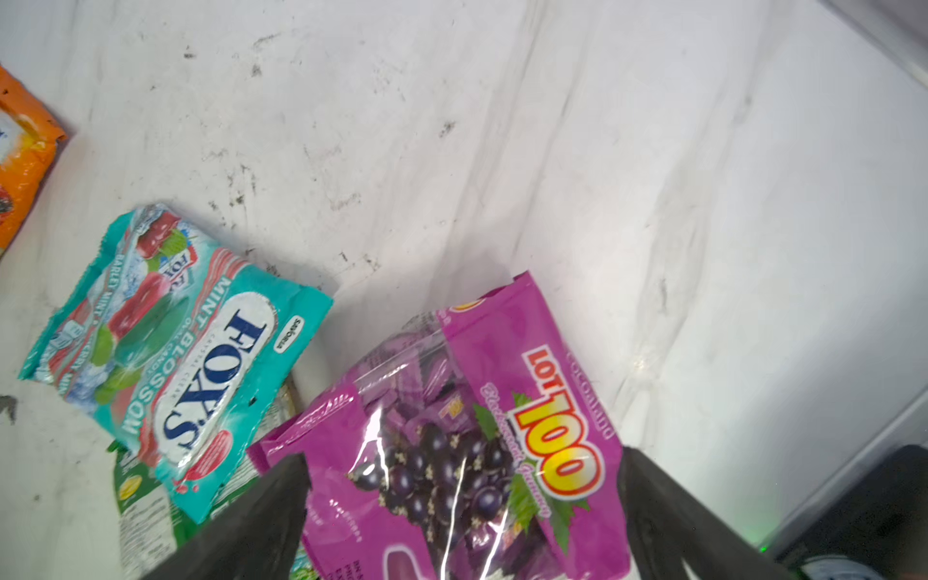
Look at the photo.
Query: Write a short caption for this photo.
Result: A gripper reaches over a purple bag of candy beside other packets on a white marbled surface.
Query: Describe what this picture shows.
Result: Several colourful packets, including a teal Fox's candy bag and a purple Lot 100 bag, lie on a scuffed white surface with grey veins, with dark gripper fingers at the bottom edge.
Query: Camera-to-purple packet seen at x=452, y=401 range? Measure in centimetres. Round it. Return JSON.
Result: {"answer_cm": 15}
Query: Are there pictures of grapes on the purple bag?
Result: Yes, the purple bag has dark grapes printed on it.
